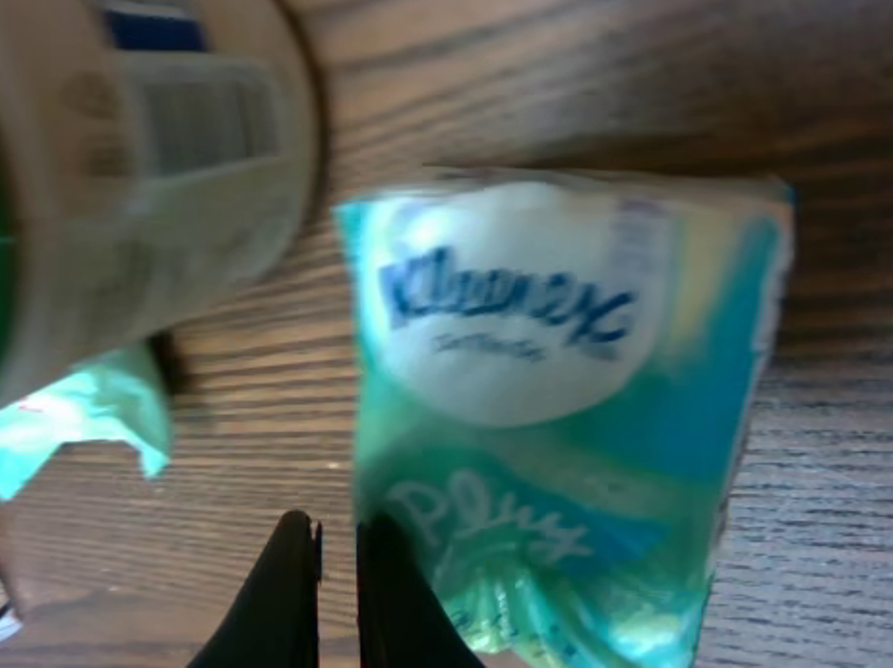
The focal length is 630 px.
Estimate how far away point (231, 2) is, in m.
0.082
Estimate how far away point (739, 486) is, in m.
0.095
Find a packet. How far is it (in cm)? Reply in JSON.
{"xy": [568, 293], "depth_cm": 6.5}
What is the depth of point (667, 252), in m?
0.062
